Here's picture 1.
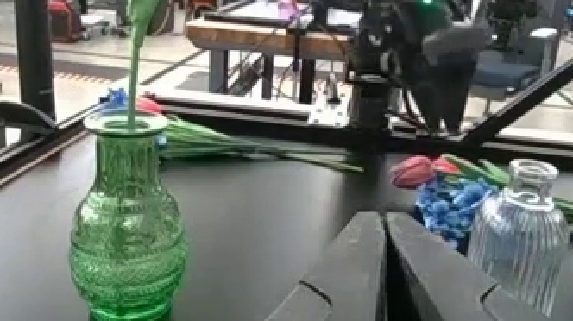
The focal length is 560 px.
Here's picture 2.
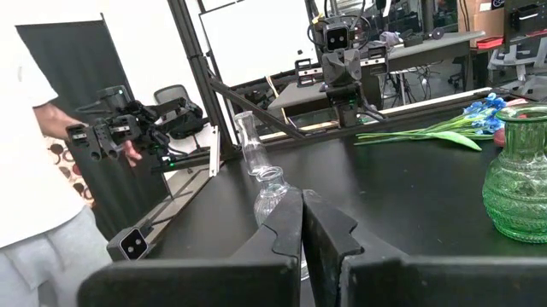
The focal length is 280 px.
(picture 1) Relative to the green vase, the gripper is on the right.
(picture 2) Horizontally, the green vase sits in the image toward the right.
